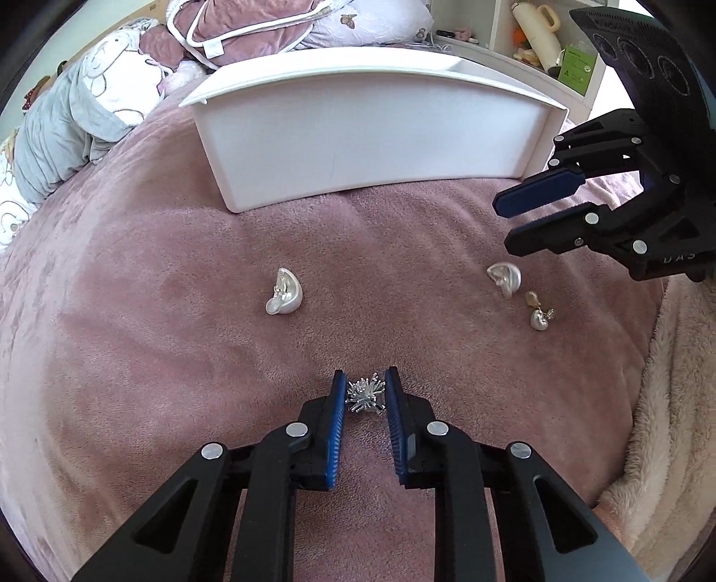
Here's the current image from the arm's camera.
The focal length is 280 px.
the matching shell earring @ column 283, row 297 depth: 14.6 cm
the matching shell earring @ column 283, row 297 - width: 1.7 cm
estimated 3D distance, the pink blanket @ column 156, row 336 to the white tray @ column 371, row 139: 17.9 cm
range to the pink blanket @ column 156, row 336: 11.7 cm
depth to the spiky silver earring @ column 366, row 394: 12.1 cm
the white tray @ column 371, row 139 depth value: 16.0 cm
